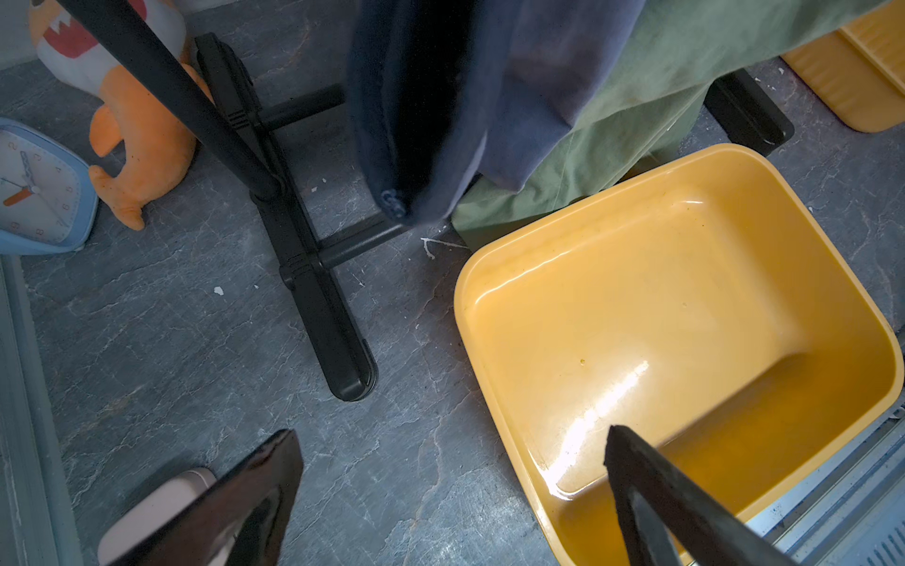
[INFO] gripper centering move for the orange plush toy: left by 28.8 cm; up by 7.3 cm
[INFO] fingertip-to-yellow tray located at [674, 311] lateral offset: right by 23.3 cm
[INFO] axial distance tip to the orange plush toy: 25.1 cm
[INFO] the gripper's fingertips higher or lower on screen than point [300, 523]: higher
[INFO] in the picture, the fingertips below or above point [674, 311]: below
